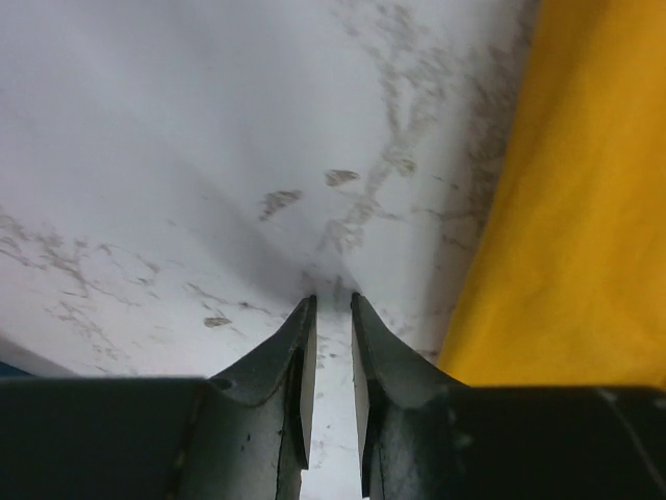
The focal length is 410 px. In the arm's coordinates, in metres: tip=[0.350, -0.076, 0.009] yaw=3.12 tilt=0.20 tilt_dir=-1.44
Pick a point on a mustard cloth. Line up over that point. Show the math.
Mustard cloth: at (563, 304)
Where the gripper would land: (334, 301)
Gap right in the picture ≈ 0.075 m
Gap up in the picture ≈ 0.012 m
Picture right, in the arm's axes = (cos(yaw), sin(yaw)) = (cos(3.12), sin(3.12)) = (-1.000, 0.022)
Picture up, in the arm's axes = (-sin(yaw), cos(yaw)) = (-0.022, -1.000)
Move = gap right × picture right + gap up × picture up = 0.075 × (-1.000, 0.022) + 0.012 × (-0.022, -1.000) = (-0.075, -0.010) m
New position = tip + move = (0.350, -0.076) + (-0.075, -0.010) = (0.275, -0.086) m
Distance to move = √((-0.075)² + (-0.010)²) = 0.076 m
Lined up before the move (within 0.02 m)? 0.076 ≥ 0.02, so no
